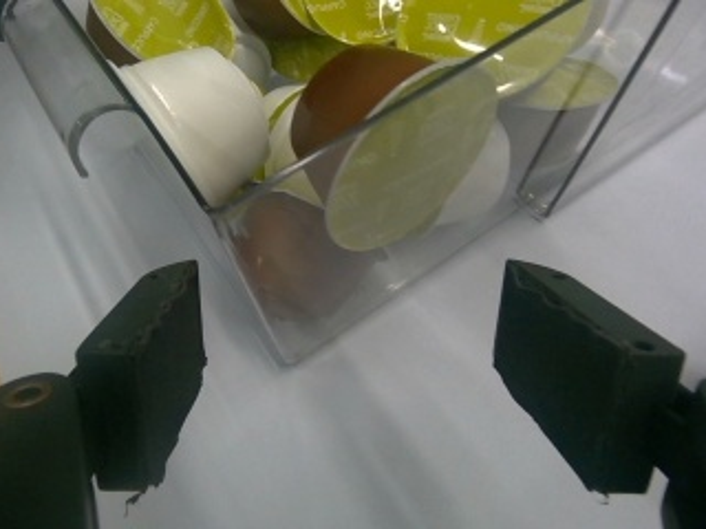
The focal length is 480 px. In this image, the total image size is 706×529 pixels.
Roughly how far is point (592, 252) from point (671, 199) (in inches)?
1.83

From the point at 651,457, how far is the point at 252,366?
124 millimetres

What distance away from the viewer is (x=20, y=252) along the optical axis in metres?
0.19

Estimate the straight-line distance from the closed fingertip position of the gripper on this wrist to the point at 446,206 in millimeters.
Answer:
54

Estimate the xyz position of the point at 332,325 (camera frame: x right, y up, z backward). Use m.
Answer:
(-0.008, -0.021, -0.166)

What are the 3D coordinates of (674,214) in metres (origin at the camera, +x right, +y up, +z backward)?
(0.129, 0.020, -0.206)

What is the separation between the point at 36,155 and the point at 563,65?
22.9 centimetres

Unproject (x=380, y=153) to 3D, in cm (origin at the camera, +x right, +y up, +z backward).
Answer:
(0.6, 2.4, -10.2)

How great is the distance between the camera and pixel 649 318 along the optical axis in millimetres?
182

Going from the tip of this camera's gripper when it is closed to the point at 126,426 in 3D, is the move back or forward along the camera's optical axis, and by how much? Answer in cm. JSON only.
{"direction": "back", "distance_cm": 4.8}

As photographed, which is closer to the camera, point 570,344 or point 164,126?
point 570,344

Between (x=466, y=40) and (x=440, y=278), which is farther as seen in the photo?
(x=440, y=278)

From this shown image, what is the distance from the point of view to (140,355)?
0.215 ft

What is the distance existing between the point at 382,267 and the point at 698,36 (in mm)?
234

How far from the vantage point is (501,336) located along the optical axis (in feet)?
0.32

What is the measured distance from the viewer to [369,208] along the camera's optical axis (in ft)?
0.39

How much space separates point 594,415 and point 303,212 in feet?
0.21

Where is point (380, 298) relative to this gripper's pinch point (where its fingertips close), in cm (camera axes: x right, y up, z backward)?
(1.2, -0.4, -6.3)

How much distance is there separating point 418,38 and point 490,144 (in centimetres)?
4.5

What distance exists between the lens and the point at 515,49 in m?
0.10

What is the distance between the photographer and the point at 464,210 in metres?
0.16

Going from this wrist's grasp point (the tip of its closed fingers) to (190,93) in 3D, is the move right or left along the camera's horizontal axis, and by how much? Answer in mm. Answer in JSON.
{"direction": "left", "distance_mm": 40}

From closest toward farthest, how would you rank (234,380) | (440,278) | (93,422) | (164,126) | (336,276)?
(93,422) → (164,126) → (336,276) → (234,380) → (440,278)

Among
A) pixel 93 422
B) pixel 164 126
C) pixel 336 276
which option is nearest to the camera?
pixel 93 422

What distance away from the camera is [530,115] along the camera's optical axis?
138mm

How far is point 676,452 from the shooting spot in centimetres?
6.8

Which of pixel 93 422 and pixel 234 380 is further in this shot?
pixel 234 380
